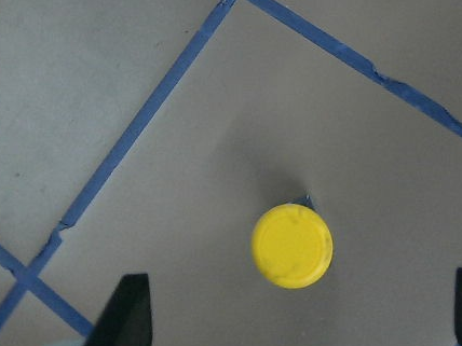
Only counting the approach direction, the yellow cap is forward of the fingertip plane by 0.077 metres.
